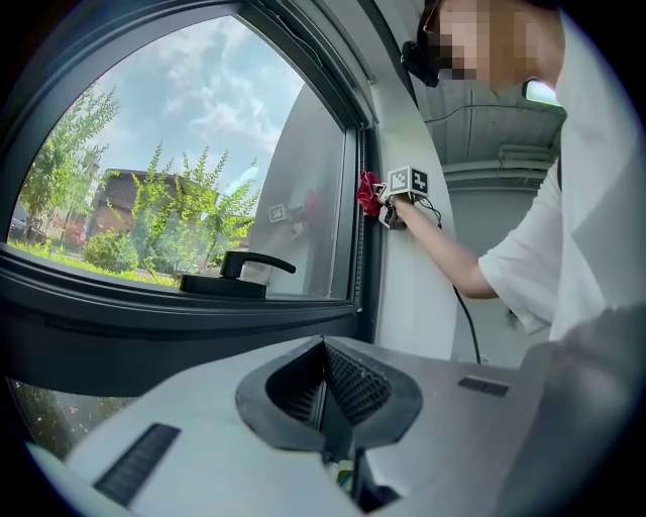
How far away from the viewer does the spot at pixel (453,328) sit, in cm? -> 30.2 cm.
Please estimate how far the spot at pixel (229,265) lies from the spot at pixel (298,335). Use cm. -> About 15.5 cm, straight-line.
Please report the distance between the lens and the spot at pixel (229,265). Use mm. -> I'd estimate 182 mm.
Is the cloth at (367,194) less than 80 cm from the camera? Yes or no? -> Yes
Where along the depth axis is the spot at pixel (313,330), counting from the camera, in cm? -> 26.7 cm.
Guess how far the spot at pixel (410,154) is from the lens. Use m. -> It's about 0.458 m away.
